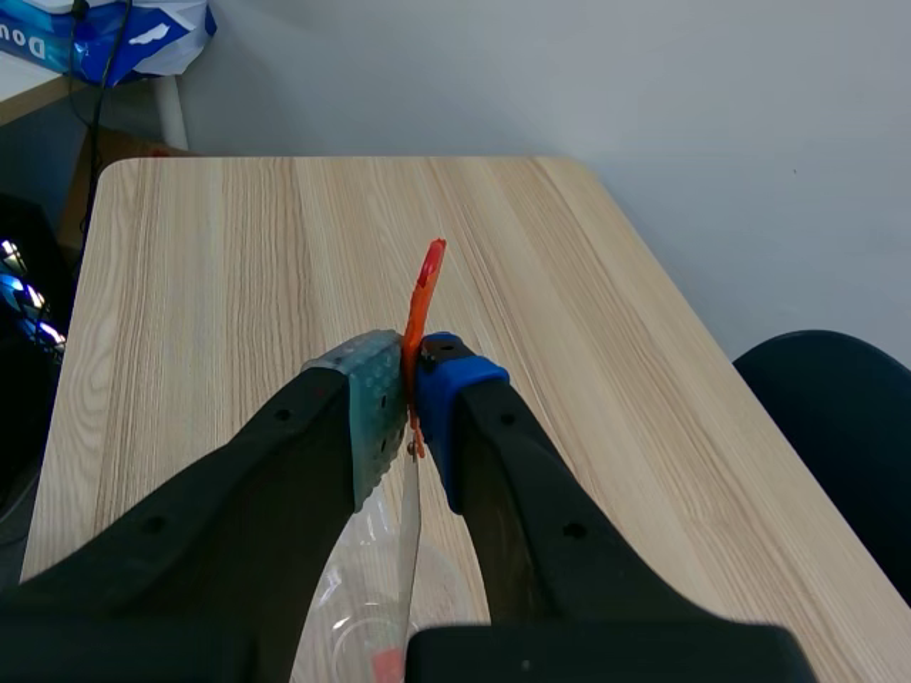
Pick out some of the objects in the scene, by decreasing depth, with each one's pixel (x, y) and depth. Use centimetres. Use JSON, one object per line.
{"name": "cardboard box", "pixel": [113, 145], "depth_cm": 90.1}
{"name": "blue plastic package", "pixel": [161, 37], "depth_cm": 67.1}
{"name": "dark blue chair", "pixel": [843, 404], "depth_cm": 49.7}
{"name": "clear plastic cup", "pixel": [357, 625], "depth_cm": 34.5}

